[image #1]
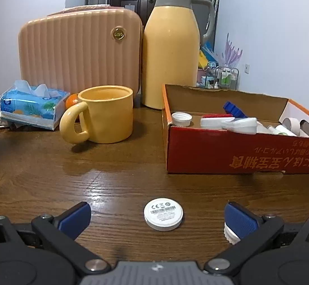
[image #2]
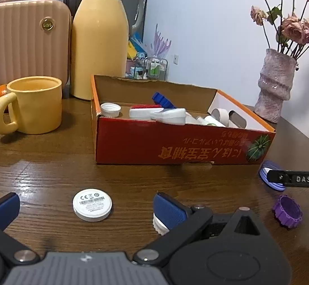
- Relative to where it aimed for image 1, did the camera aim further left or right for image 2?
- right
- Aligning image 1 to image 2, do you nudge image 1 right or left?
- left
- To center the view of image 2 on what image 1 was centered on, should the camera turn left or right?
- left
